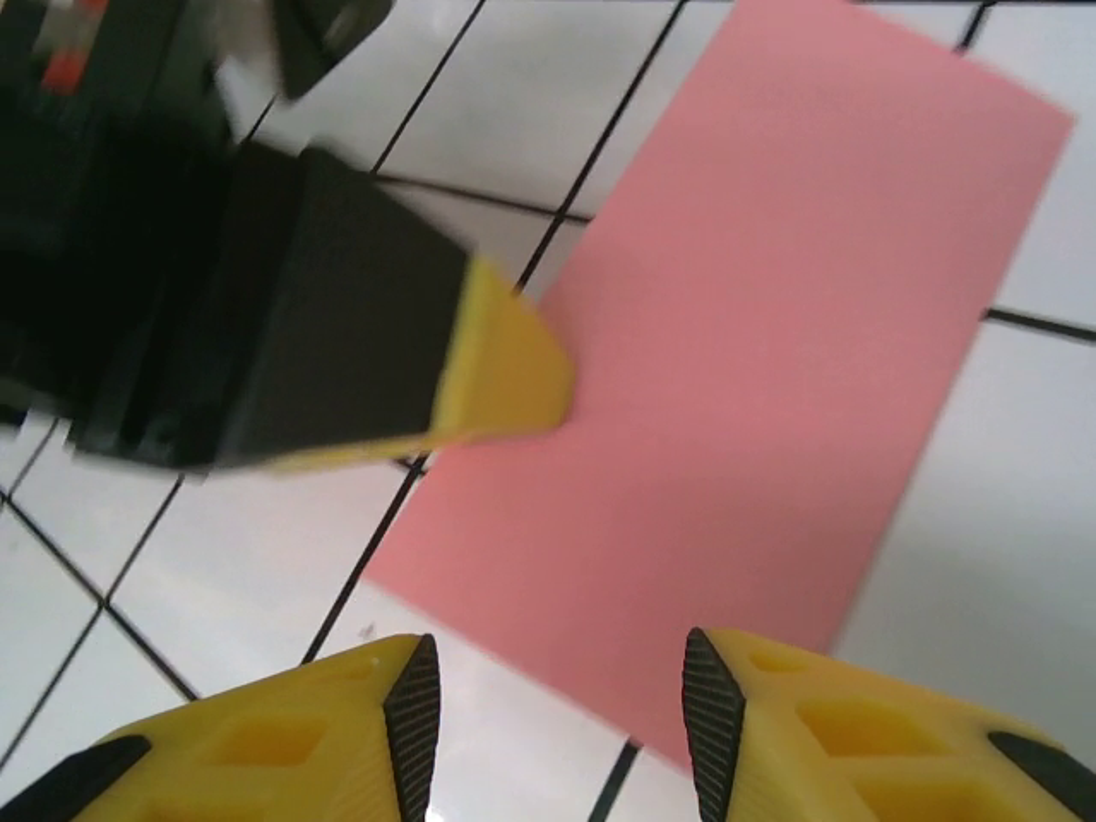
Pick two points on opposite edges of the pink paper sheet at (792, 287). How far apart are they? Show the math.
Actual span ≈ 21.4 cm
Endpoints: (550, 685), (940, 47)
Span in pixels = √((940 − 550)² + (685 − 47)²) = 748 px
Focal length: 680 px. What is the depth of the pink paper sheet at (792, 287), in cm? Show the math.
Depth = focal length × actual span / span in pixels = 680 × 21.4 / 748 = 19.5 cm
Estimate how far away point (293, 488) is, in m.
0.24
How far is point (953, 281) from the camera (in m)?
0.17
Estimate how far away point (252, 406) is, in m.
0.11
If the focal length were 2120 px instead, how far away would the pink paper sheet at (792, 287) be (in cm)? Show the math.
Depth = focal length × actual span / span in pixels = 2120 × 21.4 / 748 = 60.7 cm
